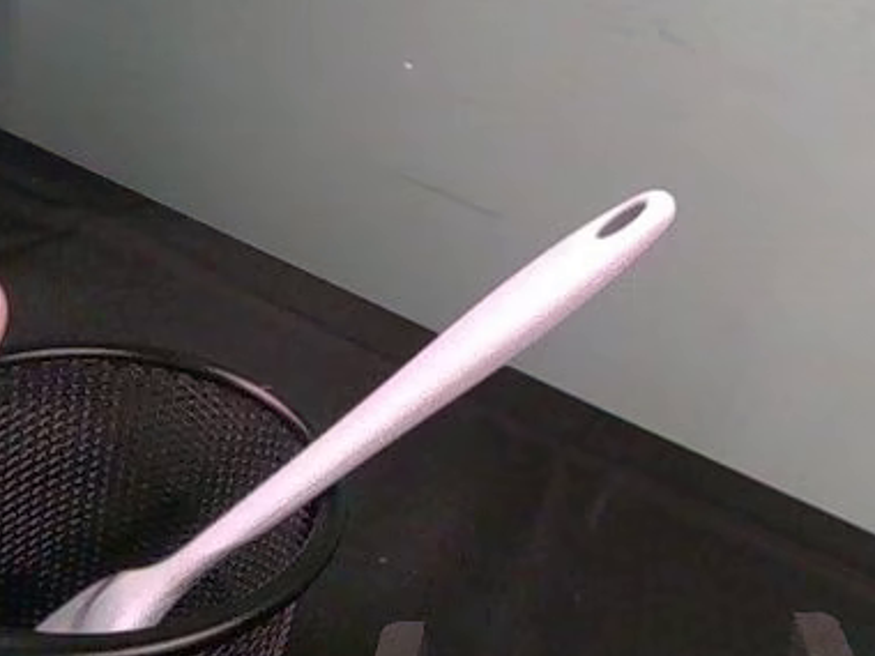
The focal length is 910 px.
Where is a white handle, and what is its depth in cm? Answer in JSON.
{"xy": [586, 261], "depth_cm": 17.3}
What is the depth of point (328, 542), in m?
0.18
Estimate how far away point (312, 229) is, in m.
0.82
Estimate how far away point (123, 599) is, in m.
0.19
